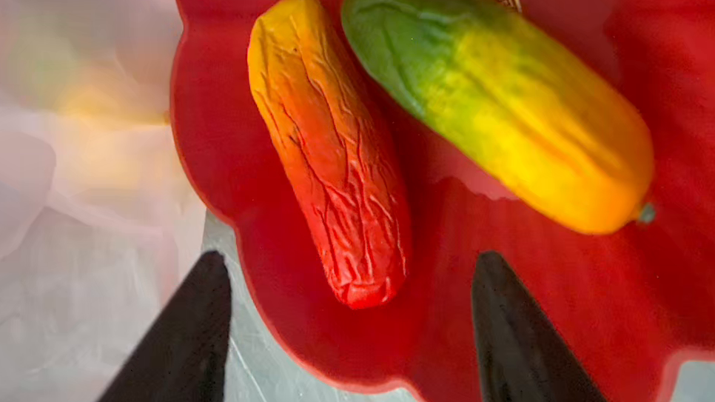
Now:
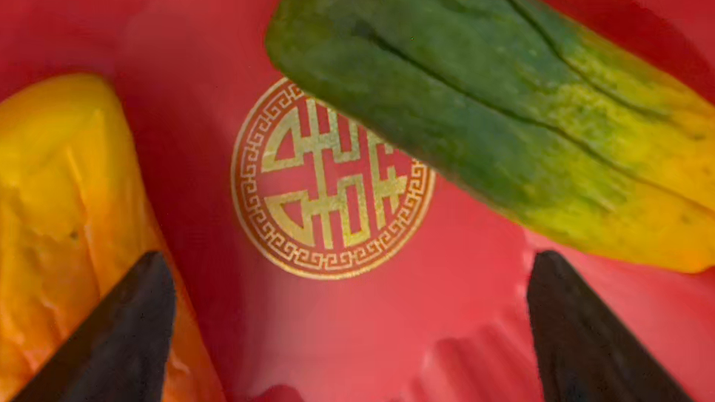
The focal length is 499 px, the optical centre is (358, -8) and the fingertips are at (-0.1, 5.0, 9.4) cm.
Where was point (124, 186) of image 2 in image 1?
[315, 30]
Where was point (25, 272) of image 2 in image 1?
[277, 62]
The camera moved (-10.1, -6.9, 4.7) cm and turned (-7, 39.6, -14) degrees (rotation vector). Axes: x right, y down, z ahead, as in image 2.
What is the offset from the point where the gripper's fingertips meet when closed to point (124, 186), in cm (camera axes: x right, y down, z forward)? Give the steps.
Match in image 1: (315, 30)
Lens distortion: small
Without the rotation = (315, 30) rotated by (7, -39.6, 14) degrees = (-132, -102)
Parallax in y = -102 - 186 = -288 px
Pixels from centre = -102 - (-8) = -94 px
Depth = (focal length · move down - pixels from centre · move ahead) / parallax = (499 · (-6.9) - (-94) · 4.7) / (-288) = (-3443.1 - (-441.8)) / (-288) = -3001.3 / (-288) = 10.4 cm
Right of the camera ≈ -4.9 cm
Down from the camera ≈ 3.8 cm
From the fingertips = (right, down, depth) - fingertips = (-4.9, 3.8, 10.4) - (-0.1, 5.0, 9.4) = (-4.8, -1.2, 1.0) cm
Would closing now pinch that exact spot? maybe
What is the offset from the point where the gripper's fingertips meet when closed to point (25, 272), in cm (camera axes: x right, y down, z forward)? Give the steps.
Match in image 1: (277, 62)
Lens distortion: small
Without the rotation = (277, 62) rotated by (7, -39.6, 14) degrees = (-222, -73)
Parallax in y = -73 - 272 = -345 px
Pixels from centre = -73 - (-8) = -65 px
Depth = (focal length · move down - pixels from centre · move ahead) / parallax = (499 · (-6.9) - (-65) · 4.7) / (-345) = (-3443.1 - (-305.5)) / (-345) = -3137.6 / (-345) = 9.1 cm
Right of the camera ≈ -6.1 cm
Down from the camera ≈ 4.8 cm
From the fingertips = (right, down, depth) - fingertips = (-6.1, 4.8, 9.1) - (-0.1, 5.0, 9.4) = (-6.0, -0.2, -0.3) cm
Would closing now pinch that exact spot? no
